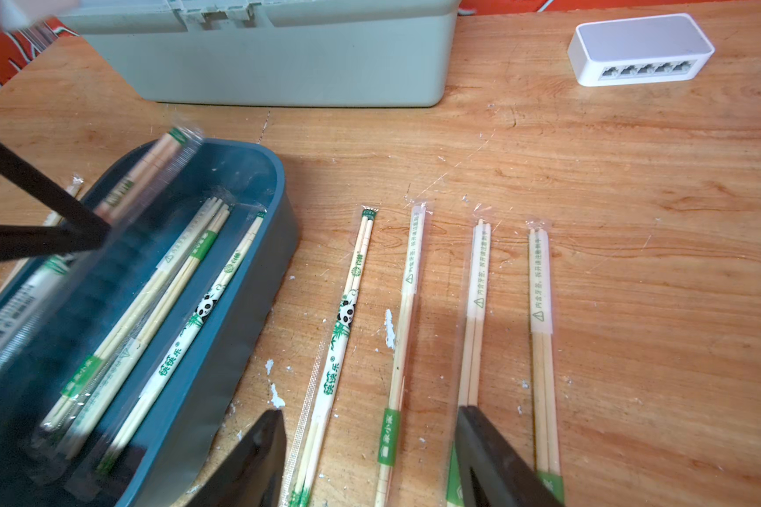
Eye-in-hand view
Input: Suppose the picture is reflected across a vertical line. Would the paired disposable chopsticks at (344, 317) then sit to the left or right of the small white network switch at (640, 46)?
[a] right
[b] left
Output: a
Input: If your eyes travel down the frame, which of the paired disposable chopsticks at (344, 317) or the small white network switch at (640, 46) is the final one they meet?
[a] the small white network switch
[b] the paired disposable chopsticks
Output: b
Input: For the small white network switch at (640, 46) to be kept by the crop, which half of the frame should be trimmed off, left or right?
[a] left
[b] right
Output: a
